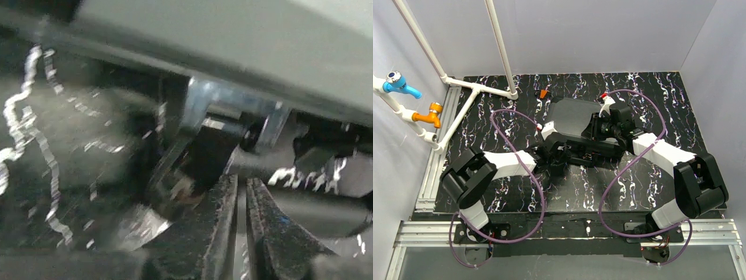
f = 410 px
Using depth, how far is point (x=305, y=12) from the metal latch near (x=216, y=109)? 5.8 cm.
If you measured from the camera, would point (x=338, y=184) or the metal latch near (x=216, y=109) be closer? The metal latch near (x=216, y=109).
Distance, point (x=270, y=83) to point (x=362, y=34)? 1.9 cm.
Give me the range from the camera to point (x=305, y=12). 6.5 cm.
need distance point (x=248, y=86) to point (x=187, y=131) 4.2 cm.
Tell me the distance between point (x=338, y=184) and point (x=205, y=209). 13.1 cm.
